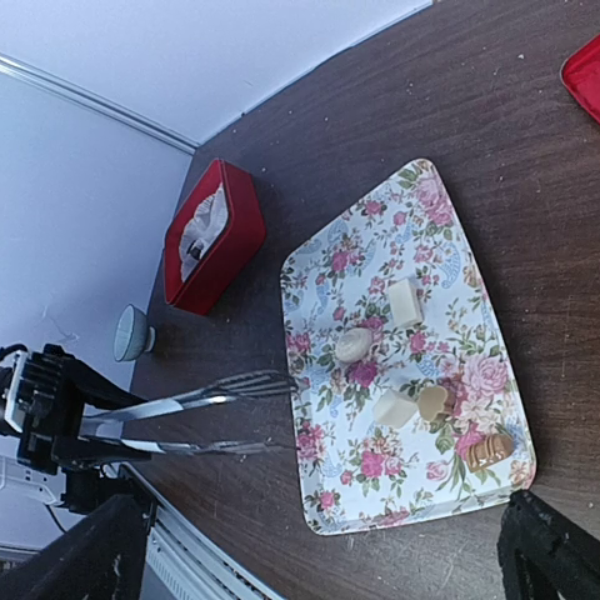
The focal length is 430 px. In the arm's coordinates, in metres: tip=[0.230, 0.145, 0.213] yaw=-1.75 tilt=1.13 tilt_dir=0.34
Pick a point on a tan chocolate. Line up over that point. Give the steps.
Tan chocolate: at (496, 449)
Spot straight below the gripper: (558, 489)
Error right in the picture ≈ -0.031 m
Error up in the picture ≈ 0.032 m
Picture right, in the arm's axes = (cos(yaw), sin(yaw)) = (cos(-1.75), sin(-1.75)) = (-0.178, -0.984)
Picture up, in the arm's axes = (-sin(yaw), cos(yaw)) = (0.984, -0.178)
Move = error right × picture right + error up × picture up = -0.031 × (-0.178, -0.984) + 0.032 × (0.984, -0.178) = (0.037, 0.025) m
New position = tip + move = (0.230, 0.145) + (0.037, 0.025) = (0.267, 0.170) m
Length of the move = √(0.037² + 0.025²) = 0.045 m
Lined up before moving (within 0.02 m)? 0.045 ≥ 0.02, so no
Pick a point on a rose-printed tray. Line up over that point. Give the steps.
Rose-printed tray: at (371, 475)
Spot straight below the gripper: (558, 489)
Error right in the picture ≈ -0.149 m
Error up in the picture ≈ 0.029 m
Picture right, in the arm's axes = (cos(yaw), sin(yaw)) = (cos(-1.75), sin(-1.75)) = (-0.178, -0.984)
Picture up, in the arm's axes = (-sin(yaw), cos(yaw)) = (0.984, -0.178)
Move = error right × picture right + error up × picture up = -0.149 × (-0.178, -0.984) + 0.029 × (0.984, -0.178) = (0.055, 0.141) m
New position = tip + move = (0.230, 0.145) + (0.055, 0.141) = (0.285, 0.286) m
Length of the move = √(0.055² + 0.141²) = 0.151 m
Lined up before moving (within 0.02 m)? 0.151 ≥ 0.02, so no
